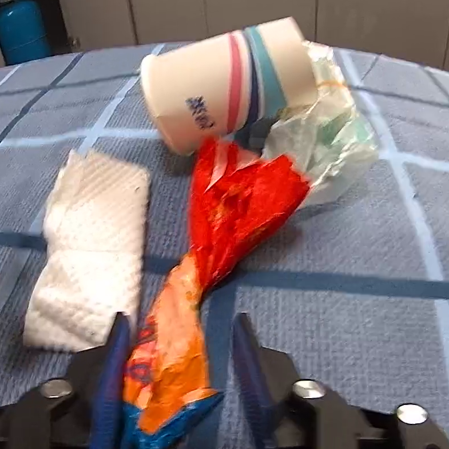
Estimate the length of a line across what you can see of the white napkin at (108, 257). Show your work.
Actual size ≈ 4.5 cm
Edge pixels: (46, 245), (143, 264)
Apparent size = sqrt((143 - 46)^2 + (264 - 245)^2) = 99 px
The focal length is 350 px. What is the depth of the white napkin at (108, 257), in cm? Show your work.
Distance from the camera = focal length * actual size / apparent size = 350 * 4.5 / 99 = 15.9 cm
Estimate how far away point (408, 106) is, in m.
0.25
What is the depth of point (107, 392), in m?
0.08
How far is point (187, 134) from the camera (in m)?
0.18
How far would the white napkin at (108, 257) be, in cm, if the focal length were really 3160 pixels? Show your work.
Distance from the camera = focal length * actual size / apparent size = 3160 * 4.5 / 99 = 143.6 cm
